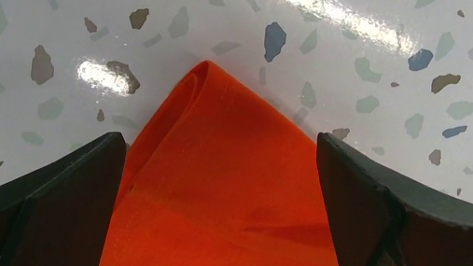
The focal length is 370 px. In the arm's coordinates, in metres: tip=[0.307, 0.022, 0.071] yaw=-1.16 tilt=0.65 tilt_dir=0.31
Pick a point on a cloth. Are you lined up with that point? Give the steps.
Cloth: pixel (219, 218)
Going straight down, the gripper lands at: (215, 110)
Offset right in the picture ≈ 0.001 m
Offset up in the picture ≈ -0.067 m
Picture right, in the arm's axes = (cos(yaw), sin(yaw)) = (cos(-1.16), sin(-1.16)) = (0.399, -0.917)
Picture up, in the arm's axes = (-sin(yaw), cos(yaw)) = (0.917, 0.399)
Move = offset right × picture right + offset up × picture up = 0.001 × (0.399, -0.917) + (-0.067) × (0.917, 0.399) = (-0.061, -0.028) m
New position = tip + move = (0.307, 0.022) + (-0.061, -0.028) = (0.246, -0.006) m
Distance to move = √((-0.061)² + (-0.028)²) = 0.067 m
Lined up (within 0.02 m)? 0.067 ≥ 0.02, so no
